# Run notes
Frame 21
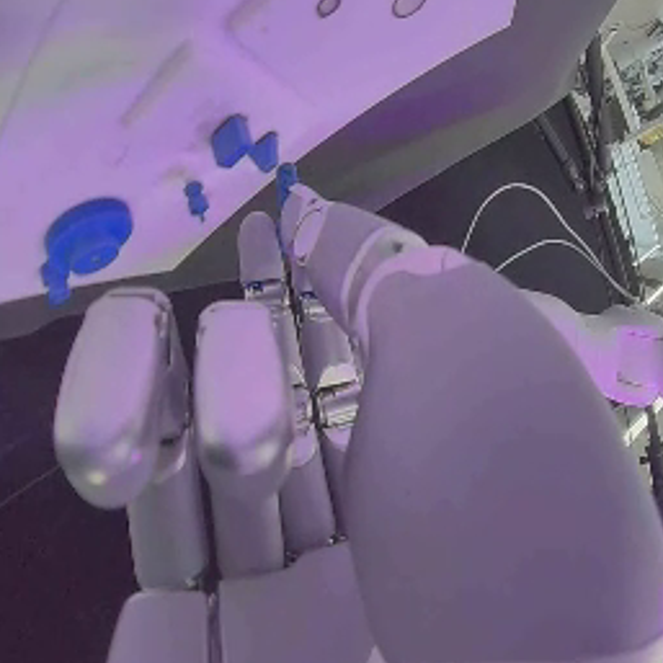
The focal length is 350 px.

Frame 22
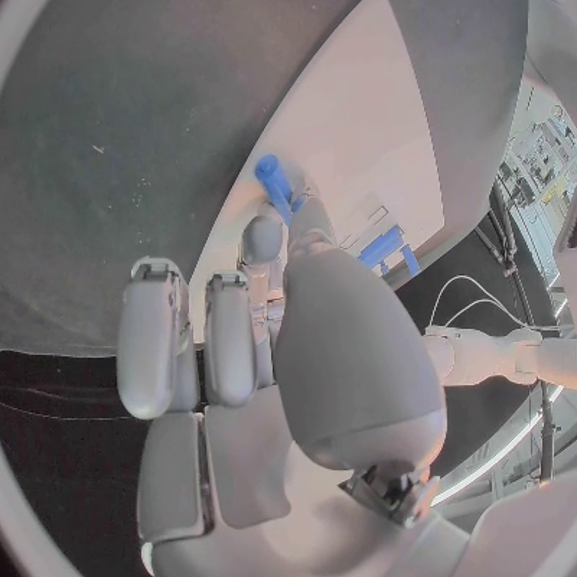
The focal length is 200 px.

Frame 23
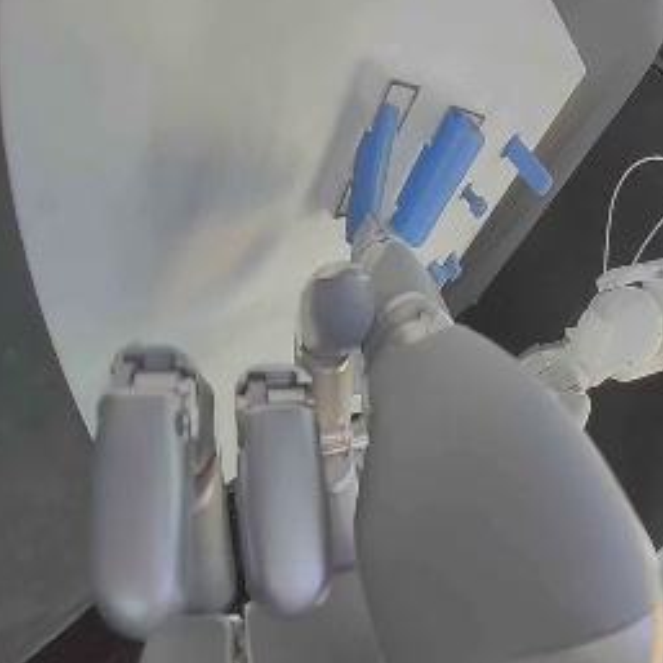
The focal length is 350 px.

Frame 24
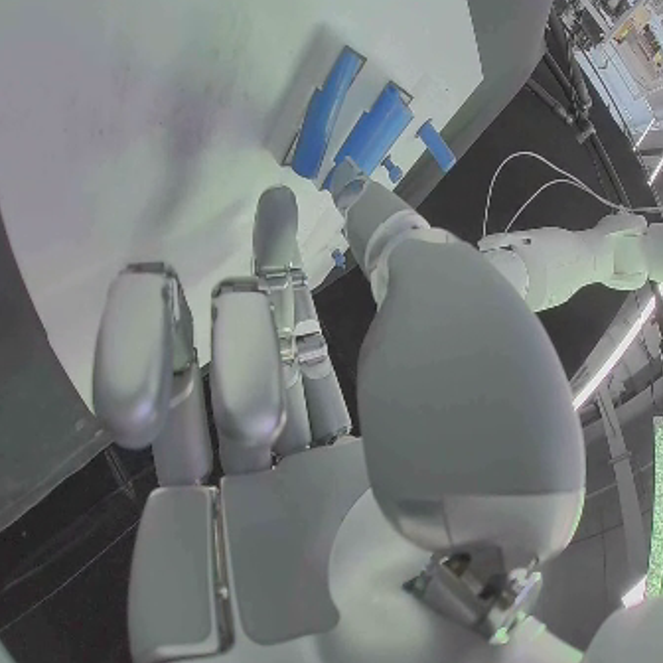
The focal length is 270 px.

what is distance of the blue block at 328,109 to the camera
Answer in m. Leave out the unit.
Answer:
0.098
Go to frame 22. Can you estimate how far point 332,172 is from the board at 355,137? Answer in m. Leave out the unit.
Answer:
0.026
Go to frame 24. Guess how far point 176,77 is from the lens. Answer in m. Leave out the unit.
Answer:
0.060
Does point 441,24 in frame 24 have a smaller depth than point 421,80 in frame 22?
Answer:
No.
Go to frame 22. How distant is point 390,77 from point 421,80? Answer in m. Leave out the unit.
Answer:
0.029
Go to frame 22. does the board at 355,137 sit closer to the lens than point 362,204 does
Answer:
Yes.
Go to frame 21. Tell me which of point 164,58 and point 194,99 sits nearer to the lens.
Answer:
point 164,58
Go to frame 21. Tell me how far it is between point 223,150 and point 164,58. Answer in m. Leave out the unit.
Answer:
0.065
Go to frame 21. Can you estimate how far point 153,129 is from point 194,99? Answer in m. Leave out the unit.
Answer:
0.028
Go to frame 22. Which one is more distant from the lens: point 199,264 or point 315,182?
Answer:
point 199,264
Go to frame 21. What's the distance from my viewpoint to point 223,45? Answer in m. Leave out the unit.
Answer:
0.140
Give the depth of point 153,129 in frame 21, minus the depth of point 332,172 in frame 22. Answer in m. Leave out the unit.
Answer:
0.046
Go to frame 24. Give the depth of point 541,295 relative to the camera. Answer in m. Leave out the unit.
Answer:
0.329
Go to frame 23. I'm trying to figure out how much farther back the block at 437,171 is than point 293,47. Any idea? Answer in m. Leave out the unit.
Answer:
0.055
